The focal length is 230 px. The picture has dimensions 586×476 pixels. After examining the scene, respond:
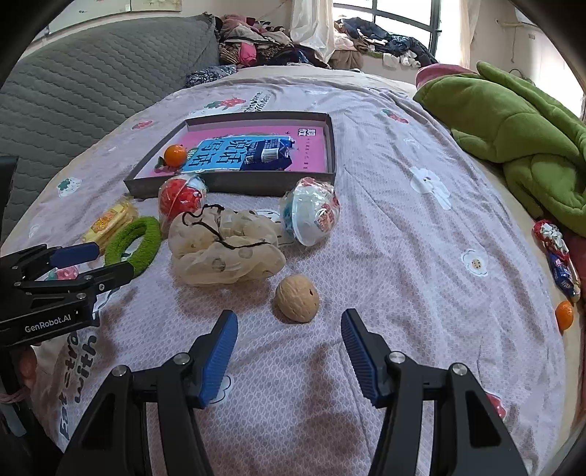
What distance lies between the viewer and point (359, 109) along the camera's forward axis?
18.04 inches

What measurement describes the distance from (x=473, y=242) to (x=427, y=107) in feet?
1.975

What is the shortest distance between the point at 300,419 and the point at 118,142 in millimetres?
690

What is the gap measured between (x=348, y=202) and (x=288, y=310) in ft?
0.492

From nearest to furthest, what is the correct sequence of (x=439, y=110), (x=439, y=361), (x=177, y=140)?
(x=439, y=361) → (x=177, y=140) → (x=439, y=110)

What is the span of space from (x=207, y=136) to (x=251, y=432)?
0.458m

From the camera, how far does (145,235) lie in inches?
7.56

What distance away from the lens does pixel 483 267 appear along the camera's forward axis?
177 mm

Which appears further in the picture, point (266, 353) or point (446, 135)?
point (446, 135)

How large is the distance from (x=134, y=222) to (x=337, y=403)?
264mm

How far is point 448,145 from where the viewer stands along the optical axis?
345 millimetres

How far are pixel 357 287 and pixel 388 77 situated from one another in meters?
2.860

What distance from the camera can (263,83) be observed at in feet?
2.109

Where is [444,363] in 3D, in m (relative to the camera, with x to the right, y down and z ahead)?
(0.115, 0.081, 0.126)

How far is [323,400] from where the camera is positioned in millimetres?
123

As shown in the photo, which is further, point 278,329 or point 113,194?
point 113,194

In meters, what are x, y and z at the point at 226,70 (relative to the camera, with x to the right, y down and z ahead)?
(-0.402, -1.156, 1.002)

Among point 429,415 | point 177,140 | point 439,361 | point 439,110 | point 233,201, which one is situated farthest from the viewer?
point 439,110

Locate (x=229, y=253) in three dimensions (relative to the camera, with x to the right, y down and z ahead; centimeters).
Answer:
(-3.5, -0.2, 12.6)

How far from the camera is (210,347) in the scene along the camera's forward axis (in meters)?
0.082

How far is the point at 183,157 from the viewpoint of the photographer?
300mm

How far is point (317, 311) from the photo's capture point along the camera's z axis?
0.164 m

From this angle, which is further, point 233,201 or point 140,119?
point 140,119
